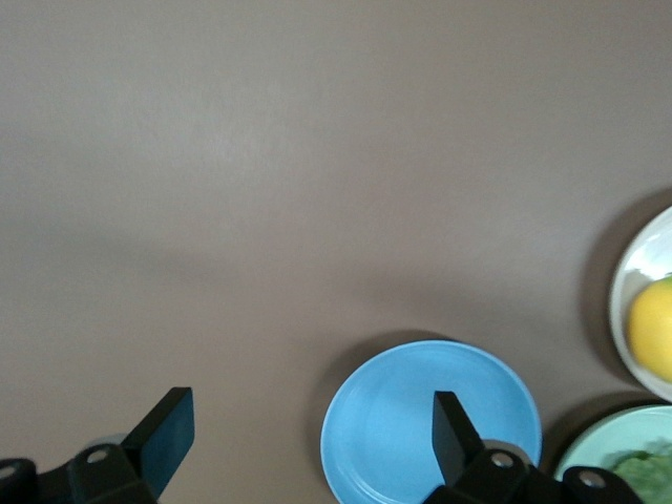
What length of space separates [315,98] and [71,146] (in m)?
0.219

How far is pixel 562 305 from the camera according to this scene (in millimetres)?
376

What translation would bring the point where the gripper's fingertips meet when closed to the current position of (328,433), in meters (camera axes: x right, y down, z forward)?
(0.000, 0.100, 0.209)

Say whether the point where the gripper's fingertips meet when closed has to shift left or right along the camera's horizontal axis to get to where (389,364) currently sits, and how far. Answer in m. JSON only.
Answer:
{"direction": "right", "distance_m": 0.056}

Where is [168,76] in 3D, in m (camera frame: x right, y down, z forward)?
(-0.147, -0.156, 0.348)

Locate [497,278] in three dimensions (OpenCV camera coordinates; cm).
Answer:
(14.5, 2.0, 37.2)

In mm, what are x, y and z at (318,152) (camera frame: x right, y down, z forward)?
(-18, -91, 357)

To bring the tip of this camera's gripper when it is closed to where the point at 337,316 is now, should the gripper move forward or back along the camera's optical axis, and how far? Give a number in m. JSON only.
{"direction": "forward", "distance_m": 0.213}

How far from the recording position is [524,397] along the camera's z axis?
0.364 meters

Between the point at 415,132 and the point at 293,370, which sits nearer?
the point at 415,132

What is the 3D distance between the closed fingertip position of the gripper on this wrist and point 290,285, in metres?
0.215

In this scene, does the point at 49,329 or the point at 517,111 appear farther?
the point at 49,329

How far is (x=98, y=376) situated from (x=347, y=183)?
0.298 meters

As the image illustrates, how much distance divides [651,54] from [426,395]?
0.358 meters

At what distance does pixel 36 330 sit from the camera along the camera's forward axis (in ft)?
1.240

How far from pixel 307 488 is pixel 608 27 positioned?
501mm

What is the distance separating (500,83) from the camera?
0.350m

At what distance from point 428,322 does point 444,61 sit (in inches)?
9.10

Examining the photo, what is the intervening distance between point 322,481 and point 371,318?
6.77 inches

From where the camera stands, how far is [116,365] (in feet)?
1.256

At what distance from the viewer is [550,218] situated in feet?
1.198

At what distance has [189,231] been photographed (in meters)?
0.366

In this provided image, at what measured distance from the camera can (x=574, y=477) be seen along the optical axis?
3.82 inches

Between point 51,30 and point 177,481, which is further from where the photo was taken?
point 177,481

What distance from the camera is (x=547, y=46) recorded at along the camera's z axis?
346mm
